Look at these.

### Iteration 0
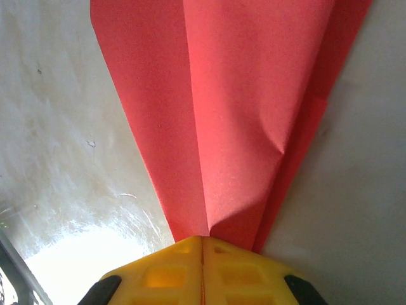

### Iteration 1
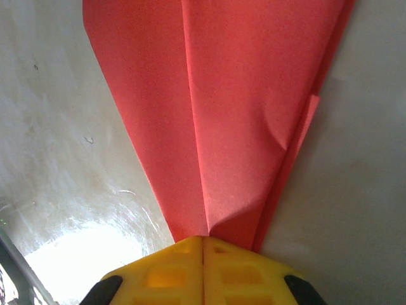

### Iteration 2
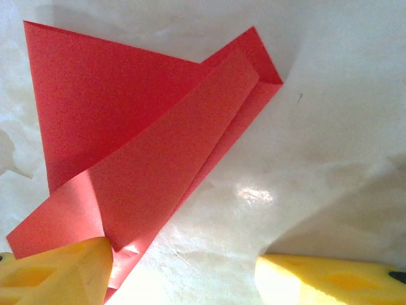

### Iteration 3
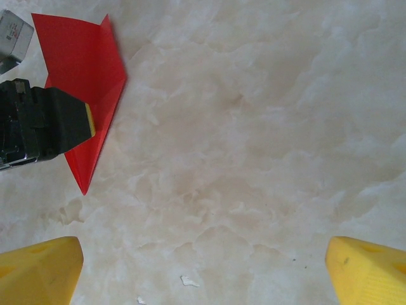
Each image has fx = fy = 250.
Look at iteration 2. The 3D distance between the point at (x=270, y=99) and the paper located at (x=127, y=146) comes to 48 millimetres.
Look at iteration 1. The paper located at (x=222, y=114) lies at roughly 74 millimetres from the camera.
